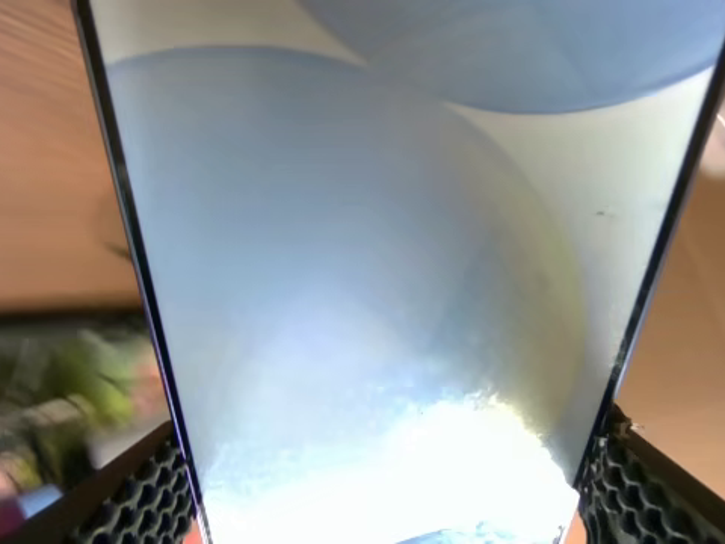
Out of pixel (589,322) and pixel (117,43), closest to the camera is pixel (117,43).
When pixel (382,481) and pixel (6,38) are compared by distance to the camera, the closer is pixel (382,481).
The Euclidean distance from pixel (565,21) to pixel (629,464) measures 69 millimetres.
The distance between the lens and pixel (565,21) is 64 millimetres.
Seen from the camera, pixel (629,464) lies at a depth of 80 millimetres.
